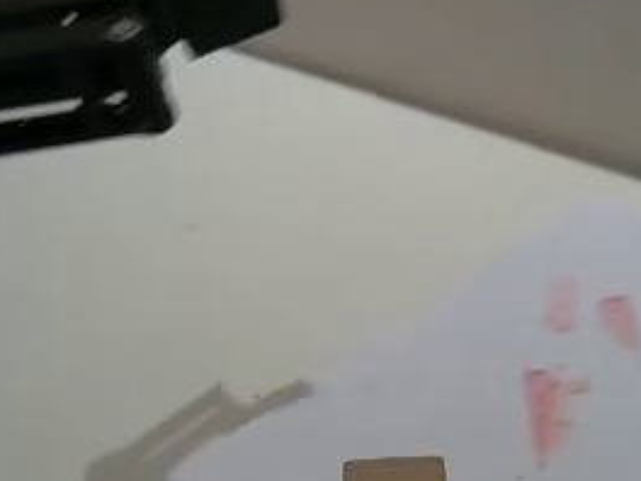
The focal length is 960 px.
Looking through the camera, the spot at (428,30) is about 18 in away.
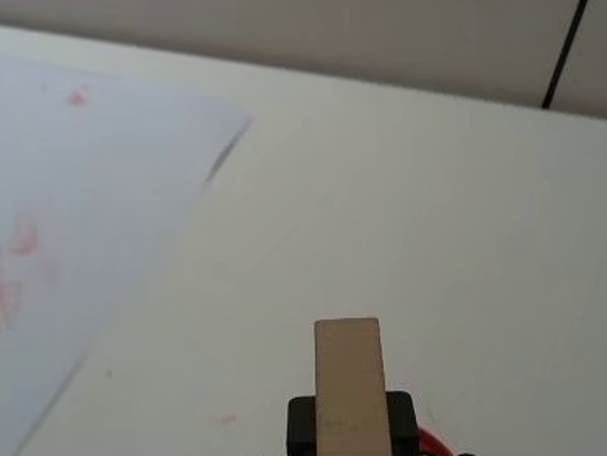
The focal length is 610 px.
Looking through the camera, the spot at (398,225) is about 11 in away.
